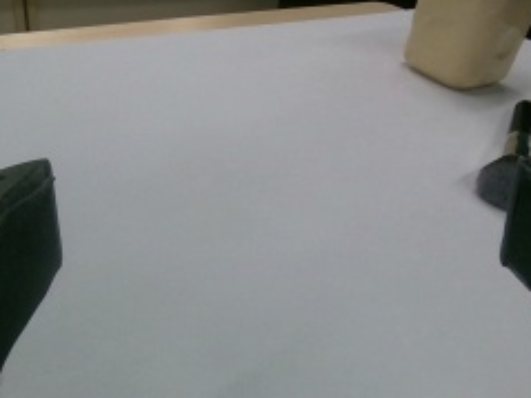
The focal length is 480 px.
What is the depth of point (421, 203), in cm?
28.6
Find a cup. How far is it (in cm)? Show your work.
Position in the image: (478, 16)
Endpoints: (419, 0), (526, 36)
Apparent size = √((526 - 419)² + (36 - 0)²) = 113 px
Actual size ≈ 10.0 cm
Distance from the camera = focal length · actual size / apparent size = 480 · 10.0 / 113 = 42.5 cm
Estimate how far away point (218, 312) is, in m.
0.203
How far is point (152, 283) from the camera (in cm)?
21.2
